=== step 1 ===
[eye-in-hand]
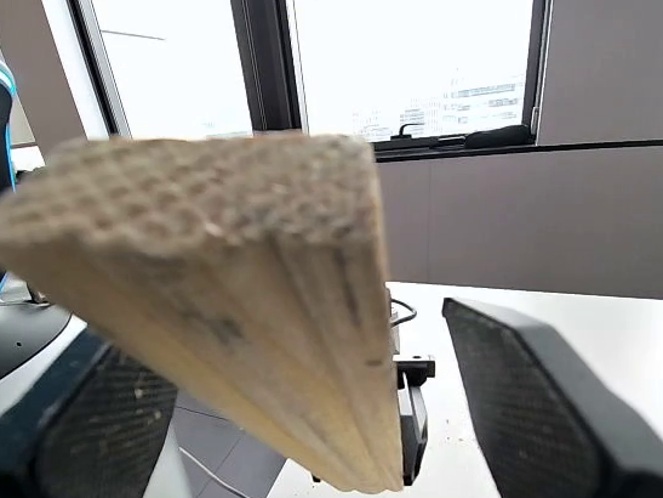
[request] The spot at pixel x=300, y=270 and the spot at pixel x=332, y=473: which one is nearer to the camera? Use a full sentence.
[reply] When the spot at pixel x=300, y=270 and the spot at pixel x=332, y=473 are compared by distance to the camera, the closer is the spot at pixel x=300, y=270.
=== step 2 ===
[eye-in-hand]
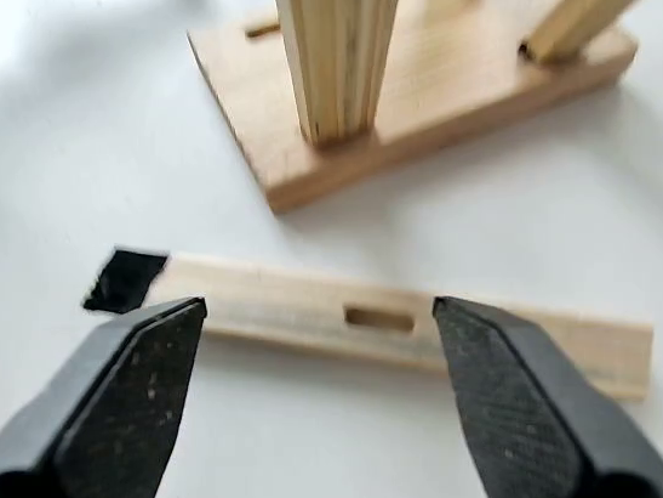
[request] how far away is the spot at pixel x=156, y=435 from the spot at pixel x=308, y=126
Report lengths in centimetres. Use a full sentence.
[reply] A string stretched from the spot at pixel x=308, y=126 to the spot at pixel x=156, y=435 would measure 15.3 centimetres.
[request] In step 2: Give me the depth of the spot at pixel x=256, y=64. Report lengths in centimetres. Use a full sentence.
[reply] The camera is separated from the spot at pixel x=256, y=64 by 21.9 centimetres.
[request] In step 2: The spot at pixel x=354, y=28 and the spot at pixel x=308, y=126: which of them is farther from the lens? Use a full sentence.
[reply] Of the spot at pixel x=354, y=28 and the spot at pixel x=308, y=126, the camera is farther from the spot at pixel x=308, y=126.
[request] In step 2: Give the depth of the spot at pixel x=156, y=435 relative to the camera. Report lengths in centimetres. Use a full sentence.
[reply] The range from the camera to the spot at pixel x=156, y=435 is 7.0 centimetres.
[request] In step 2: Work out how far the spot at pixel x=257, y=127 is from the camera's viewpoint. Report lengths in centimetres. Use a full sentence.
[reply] Looking through the camera, the spot at pixel x=257, y=127 is about 19.8 centimetres away.
